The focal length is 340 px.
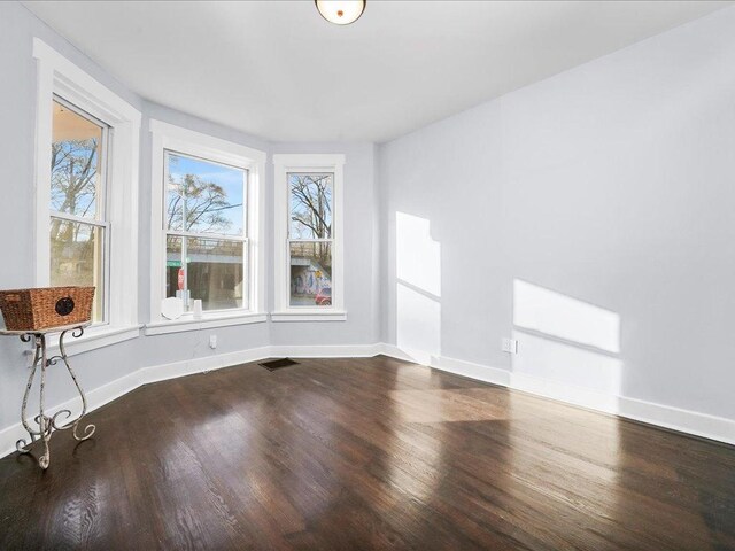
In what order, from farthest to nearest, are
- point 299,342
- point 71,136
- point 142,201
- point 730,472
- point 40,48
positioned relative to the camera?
point 299,342, point 142,201, point 71,136, point 40,48, point 730,472

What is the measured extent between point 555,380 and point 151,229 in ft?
13.0

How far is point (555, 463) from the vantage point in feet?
6.22

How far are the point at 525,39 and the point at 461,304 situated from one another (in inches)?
90.2

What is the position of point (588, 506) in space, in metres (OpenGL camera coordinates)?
(1.01, -1.06, -1.53)

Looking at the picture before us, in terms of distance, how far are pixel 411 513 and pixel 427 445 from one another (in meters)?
0.61

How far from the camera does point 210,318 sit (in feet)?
12.1

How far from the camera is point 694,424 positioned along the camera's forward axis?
7.26 feet

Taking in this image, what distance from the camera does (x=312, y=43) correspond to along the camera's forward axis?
239 cm

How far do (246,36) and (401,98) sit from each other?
144 centimetres

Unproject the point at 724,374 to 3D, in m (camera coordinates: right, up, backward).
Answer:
(2.25, -0.63, -2.12)

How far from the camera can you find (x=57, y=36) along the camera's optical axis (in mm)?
2334

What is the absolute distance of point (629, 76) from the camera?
97.0 inches

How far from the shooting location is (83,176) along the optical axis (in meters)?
2.76

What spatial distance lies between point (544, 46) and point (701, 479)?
2.86 meters

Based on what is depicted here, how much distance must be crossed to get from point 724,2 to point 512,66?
3.95 ft

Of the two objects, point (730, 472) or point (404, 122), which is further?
point (404, 122)

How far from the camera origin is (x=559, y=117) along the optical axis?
281 cm

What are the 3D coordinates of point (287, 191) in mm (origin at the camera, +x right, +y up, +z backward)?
(-1014, 1072, -4270)

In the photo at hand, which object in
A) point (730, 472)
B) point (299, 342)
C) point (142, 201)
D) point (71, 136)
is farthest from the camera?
point (299, 342)

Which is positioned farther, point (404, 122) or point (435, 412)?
point (404, 122)

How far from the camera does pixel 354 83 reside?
114 inches
